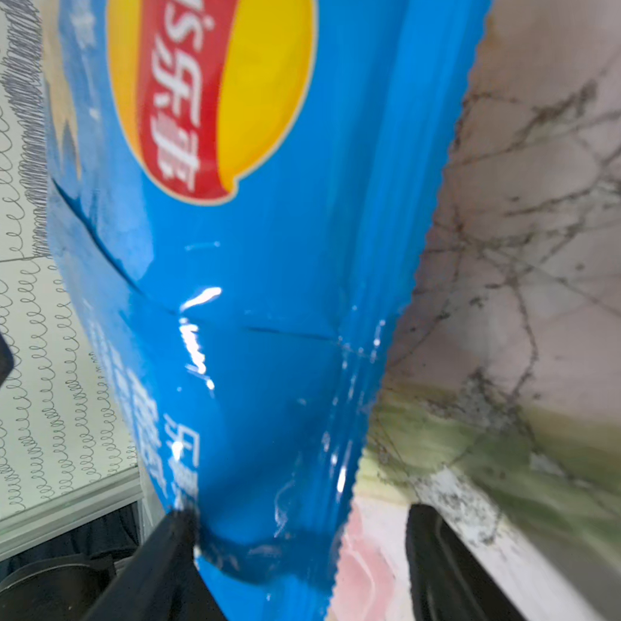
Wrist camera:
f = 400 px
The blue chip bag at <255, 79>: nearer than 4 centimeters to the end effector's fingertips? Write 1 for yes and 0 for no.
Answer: 0
